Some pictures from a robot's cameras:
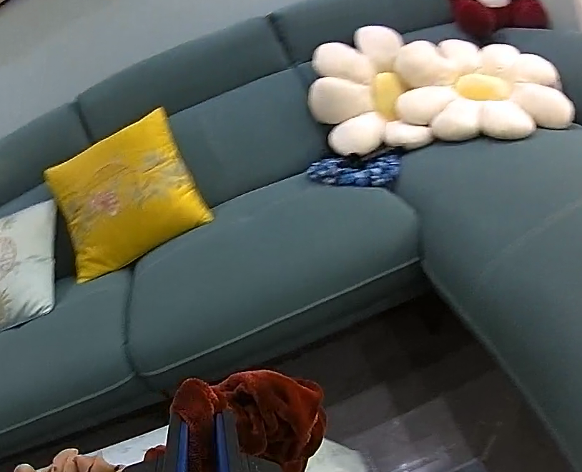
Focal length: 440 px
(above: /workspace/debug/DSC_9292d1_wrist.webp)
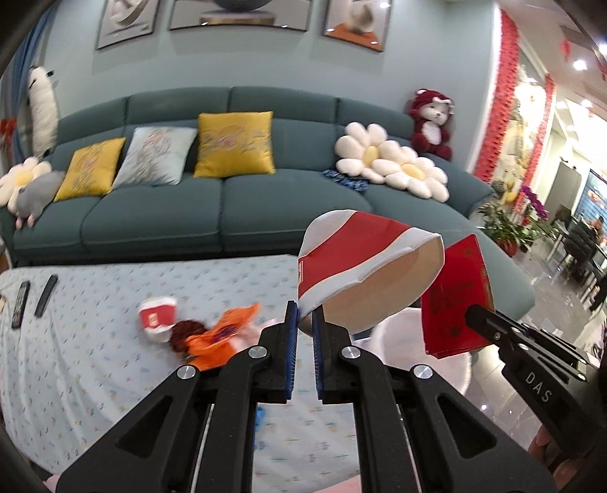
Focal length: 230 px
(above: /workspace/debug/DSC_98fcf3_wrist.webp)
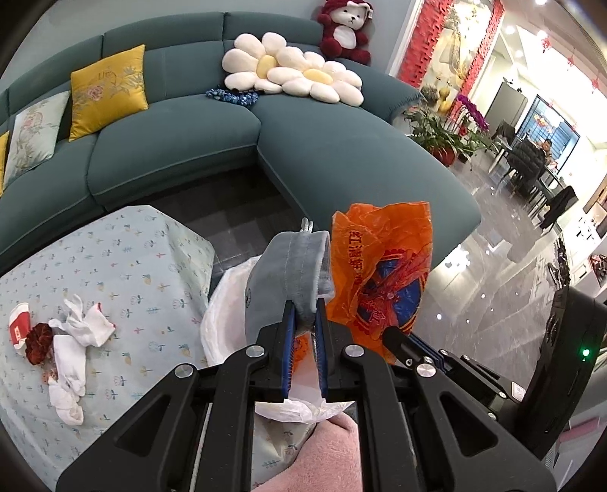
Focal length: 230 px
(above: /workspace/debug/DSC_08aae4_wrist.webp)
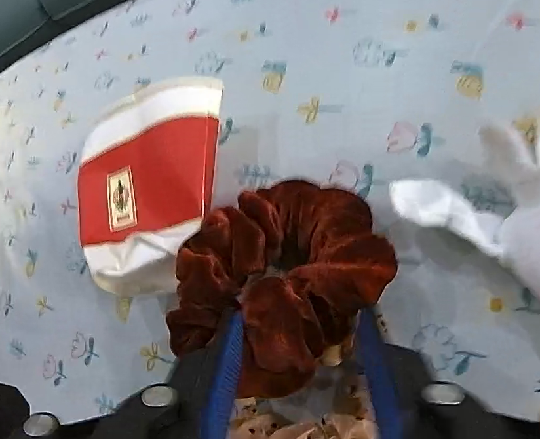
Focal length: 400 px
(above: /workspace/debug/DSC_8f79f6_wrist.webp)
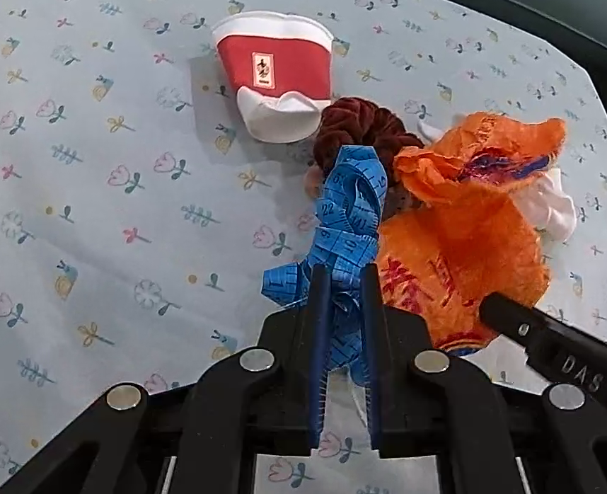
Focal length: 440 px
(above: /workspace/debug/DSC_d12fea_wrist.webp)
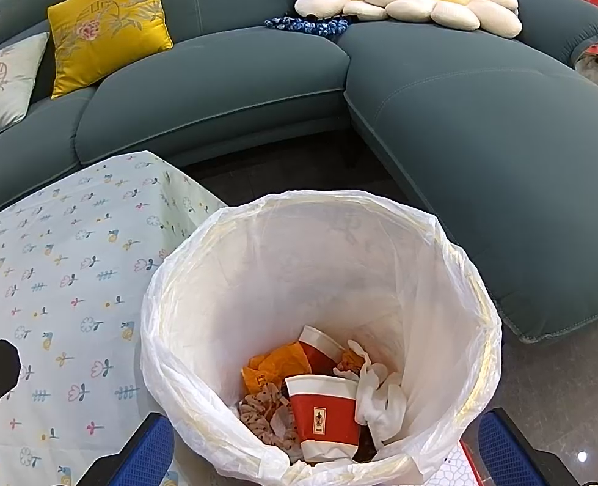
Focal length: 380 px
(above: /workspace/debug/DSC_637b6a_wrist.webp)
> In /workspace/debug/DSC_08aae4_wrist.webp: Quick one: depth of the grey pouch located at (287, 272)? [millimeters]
136
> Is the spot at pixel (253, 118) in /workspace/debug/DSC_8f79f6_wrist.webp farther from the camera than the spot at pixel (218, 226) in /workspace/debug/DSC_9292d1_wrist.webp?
no
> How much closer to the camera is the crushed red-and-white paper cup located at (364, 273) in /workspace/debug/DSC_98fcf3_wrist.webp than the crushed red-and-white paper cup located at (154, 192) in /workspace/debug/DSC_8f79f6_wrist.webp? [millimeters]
61
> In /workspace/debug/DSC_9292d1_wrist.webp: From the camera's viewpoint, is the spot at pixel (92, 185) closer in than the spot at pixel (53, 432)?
no
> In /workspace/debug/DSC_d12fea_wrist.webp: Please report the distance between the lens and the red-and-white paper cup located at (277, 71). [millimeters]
275
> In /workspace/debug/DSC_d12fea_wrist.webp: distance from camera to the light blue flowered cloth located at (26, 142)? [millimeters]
240
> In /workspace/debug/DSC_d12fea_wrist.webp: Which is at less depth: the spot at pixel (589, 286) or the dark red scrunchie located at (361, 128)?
dark red scrunchie located at (361, 128)
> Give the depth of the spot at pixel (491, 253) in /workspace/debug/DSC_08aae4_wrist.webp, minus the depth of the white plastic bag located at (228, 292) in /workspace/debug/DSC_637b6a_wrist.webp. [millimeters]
983
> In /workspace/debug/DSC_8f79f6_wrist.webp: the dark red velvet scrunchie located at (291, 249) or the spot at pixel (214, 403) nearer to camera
spot at pixel (214, 403)
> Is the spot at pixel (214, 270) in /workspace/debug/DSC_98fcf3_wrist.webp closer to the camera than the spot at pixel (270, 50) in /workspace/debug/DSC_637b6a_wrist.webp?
yes
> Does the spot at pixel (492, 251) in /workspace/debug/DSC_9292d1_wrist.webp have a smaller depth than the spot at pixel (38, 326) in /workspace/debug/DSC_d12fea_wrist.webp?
no
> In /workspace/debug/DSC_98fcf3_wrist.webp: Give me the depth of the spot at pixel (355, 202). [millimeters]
1102
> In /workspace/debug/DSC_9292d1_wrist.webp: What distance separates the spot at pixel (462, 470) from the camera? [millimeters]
783
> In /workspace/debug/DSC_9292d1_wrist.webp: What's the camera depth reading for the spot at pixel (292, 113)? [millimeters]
1383
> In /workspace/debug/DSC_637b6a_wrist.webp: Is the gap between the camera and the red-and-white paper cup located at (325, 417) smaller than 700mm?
yes
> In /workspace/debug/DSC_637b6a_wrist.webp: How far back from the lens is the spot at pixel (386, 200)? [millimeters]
328
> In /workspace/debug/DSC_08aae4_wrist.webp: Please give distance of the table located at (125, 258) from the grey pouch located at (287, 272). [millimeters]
358
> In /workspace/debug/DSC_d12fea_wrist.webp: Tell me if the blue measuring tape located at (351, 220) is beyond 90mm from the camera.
yes
